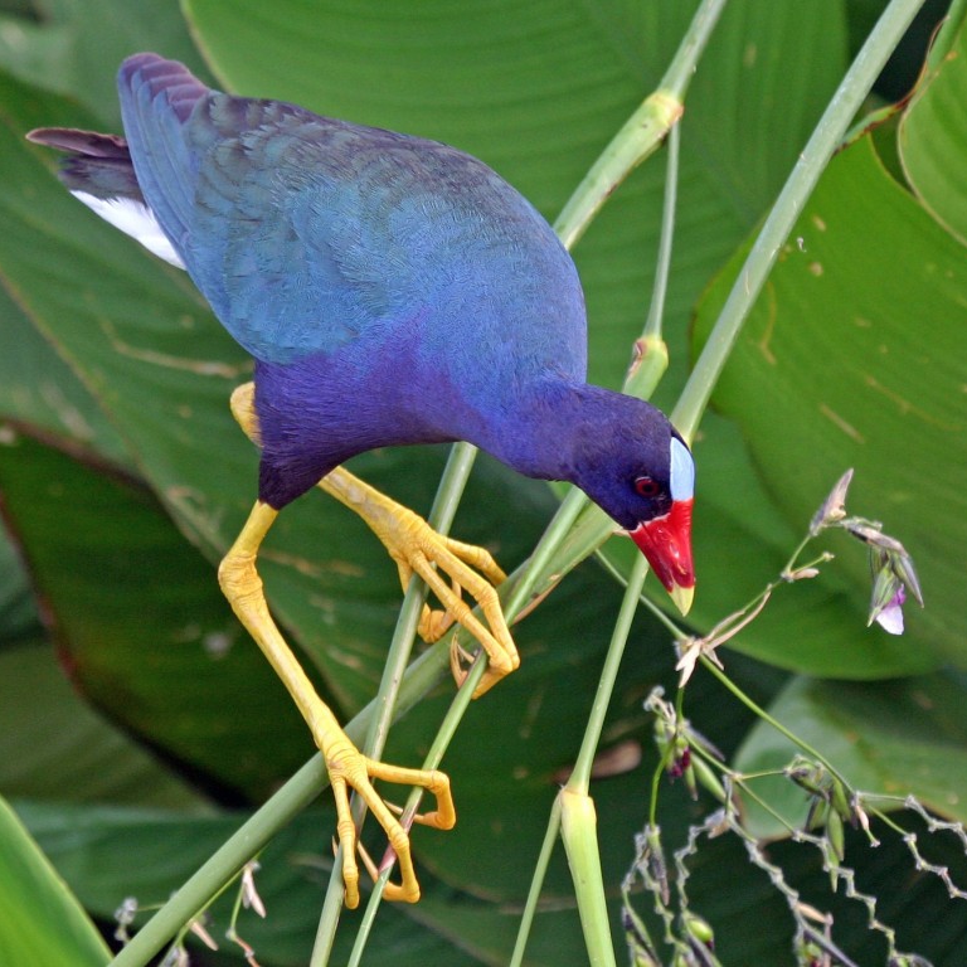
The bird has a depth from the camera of 0.62 meters.
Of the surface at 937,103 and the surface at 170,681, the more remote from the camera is the surface at 170,681.
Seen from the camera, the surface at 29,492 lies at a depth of 0.73 meters.
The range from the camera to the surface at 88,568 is 0.75 meters.
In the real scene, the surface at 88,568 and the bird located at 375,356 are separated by 0.18 meters, point to point.
